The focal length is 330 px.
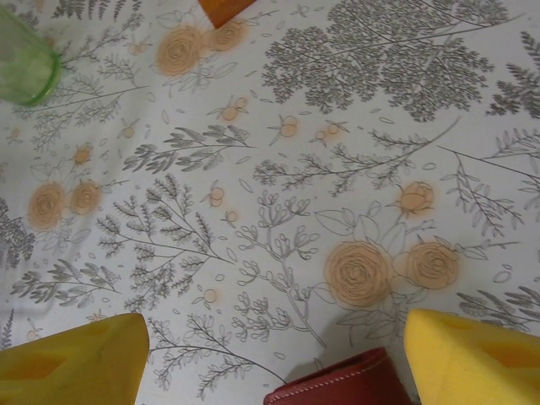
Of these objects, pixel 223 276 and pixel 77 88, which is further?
pixel 77 88

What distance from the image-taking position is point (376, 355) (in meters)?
0.169

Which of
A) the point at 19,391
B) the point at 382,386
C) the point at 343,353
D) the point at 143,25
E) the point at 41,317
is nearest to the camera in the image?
the point at 19,391

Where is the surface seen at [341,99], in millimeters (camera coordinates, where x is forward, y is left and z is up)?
(218, -46, 68)

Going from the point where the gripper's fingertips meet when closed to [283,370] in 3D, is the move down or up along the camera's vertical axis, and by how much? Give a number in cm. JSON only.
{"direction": "down", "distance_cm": 6.6}

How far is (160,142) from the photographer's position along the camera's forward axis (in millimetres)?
255

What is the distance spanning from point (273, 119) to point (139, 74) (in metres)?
0.131

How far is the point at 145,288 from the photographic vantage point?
23.6cm

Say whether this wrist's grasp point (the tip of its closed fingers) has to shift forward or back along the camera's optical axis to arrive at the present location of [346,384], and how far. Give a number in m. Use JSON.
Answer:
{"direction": "forward", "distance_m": 0.071}

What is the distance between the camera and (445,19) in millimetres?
207

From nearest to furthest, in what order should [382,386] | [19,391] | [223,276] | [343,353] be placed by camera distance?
[19,391] → [382,386] → [343,353] → [223,276]

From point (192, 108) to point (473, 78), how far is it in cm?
19.1

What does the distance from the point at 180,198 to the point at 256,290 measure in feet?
0.287

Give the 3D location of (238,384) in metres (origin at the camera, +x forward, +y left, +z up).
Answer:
(0.204, 0.021, -0.113)

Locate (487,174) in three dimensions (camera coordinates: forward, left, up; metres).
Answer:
(0.184, -0.121, 0.016)

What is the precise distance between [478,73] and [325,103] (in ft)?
0.304

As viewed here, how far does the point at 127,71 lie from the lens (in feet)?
0.917

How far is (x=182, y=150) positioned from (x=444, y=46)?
0.190 m

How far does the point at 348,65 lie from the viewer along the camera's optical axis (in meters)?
0.221

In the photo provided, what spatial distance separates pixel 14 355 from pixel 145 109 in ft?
0.755

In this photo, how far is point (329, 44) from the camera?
228 millimetres

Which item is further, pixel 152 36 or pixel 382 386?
pixel 152 36

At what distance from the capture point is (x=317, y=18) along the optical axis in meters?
0.234

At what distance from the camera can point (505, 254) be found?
0.175 metres

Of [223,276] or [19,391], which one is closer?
[19,391]

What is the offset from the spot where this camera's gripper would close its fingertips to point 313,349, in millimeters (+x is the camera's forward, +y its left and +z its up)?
(101, -23, -52)

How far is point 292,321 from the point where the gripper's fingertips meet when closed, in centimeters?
11.5
